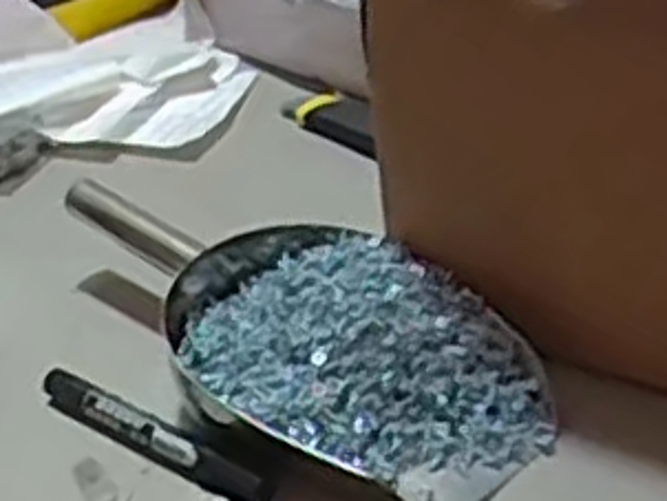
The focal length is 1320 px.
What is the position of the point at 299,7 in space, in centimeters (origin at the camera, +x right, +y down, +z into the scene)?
(-2.2, -15.9, 86.2)

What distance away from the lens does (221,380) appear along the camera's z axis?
56.4 centimetres

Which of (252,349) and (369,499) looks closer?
(369,499)

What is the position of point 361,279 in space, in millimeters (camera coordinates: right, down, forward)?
(12, 13, 593)

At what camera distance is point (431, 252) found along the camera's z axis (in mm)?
615

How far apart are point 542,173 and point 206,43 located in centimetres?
39.1

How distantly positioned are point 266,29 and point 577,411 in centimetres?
41.9

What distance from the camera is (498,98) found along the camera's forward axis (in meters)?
0.56

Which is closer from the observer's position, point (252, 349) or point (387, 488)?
point (387, 488)

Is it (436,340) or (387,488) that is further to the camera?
(436,340)

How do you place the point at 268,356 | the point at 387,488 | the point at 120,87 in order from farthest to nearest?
the point at 120,87 → the point at 268,356 → the point at 387,488

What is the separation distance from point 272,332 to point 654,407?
0.16m

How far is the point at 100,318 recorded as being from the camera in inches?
26.22

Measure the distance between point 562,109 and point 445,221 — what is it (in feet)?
0.28

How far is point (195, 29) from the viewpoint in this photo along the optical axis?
915 millimetres

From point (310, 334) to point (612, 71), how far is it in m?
0.17

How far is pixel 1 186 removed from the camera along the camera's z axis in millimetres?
809

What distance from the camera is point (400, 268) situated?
0.60m

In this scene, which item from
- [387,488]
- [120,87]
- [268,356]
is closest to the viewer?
[387,488]

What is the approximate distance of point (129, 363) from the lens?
0.62 metres

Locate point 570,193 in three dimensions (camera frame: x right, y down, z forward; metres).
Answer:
(0.102, -0.025, 0.574)

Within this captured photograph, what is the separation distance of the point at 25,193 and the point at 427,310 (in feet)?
1.06

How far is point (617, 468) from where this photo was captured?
0.54 meters
